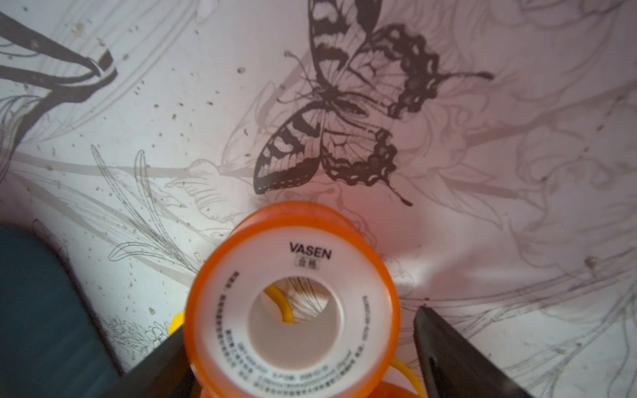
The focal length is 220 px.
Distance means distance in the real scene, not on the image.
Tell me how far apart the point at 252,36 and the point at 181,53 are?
0.102ft

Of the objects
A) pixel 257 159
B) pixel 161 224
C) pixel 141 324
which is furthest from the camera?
pixel 141 324

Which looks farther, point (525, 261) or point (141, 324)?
point (141, 324)

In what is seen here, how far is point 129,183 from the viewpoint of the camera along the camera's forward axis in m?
0.12

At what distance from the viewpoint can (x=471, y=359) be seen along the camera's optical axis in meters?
0.07

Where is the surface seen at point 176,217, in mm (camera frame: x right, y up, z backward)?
(-73, -11, -119)

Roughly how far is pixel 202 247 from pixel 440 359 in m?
0.12

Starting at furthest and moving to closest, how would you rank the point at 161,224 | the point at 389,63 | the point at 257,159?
the point at 161,224
the point at 257,159
the point at 389,63

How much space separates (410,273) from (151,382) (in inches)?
3.86

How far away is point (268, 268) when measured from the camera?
2.96 inches

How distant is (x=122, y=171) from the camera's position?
0.383 feet

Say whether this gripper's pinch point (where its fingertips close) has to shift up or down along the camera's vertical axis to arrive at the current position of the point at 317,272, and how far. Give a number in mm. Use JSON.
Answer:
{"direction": "up", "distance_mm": 26}

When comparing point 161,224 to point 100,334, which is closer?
point 161,224

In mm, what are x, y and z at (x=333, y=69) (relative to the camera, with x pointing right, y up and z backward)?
(7, 41, -78)

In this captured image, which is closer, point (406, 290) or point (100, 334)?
point (406, 290)

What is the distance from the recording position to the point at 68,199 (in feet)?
0.44

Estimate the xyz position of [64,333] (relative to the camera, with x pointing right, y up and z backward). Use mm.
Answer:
(-164, -85, -147)

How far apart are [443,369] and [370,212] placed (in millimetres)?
59

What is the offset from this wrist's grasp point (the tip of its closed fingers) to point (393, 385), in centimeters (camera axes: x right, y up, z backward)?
(3.4, -2.6, -0.2)

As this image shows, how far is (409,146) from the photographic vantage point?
3.20 inches

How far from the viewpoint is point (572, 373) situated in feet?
0.32

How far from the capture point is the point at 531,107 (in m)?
0.07

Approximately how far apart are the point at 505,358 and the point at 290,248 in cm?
11.4

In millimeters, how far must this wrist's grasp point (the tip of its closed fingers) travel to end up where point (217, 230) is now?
64

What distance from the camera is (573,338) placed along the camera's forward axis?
0.09 meters

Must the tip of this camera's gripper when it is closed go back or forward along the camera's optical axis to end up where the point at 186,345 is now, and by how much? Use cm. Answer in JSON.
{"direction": "back", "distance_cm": 2.0}
